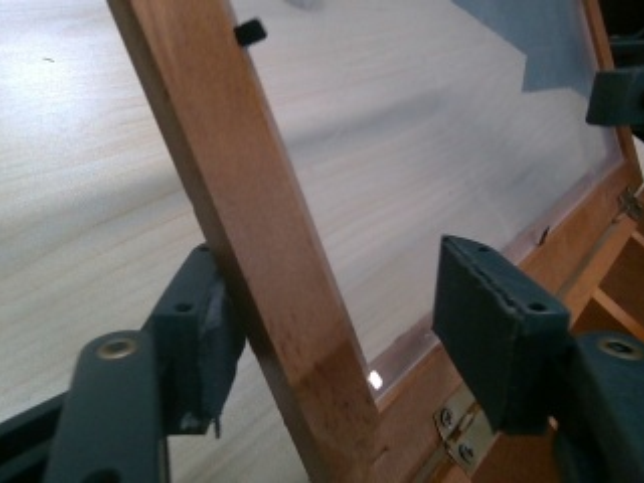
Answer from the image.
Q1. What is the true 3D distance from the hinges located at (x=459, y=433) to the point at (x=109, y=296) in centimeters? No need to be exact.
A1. 12cm

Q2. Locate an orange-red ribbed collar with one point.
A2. This photo doesn't show any orange-red ribbed collar.

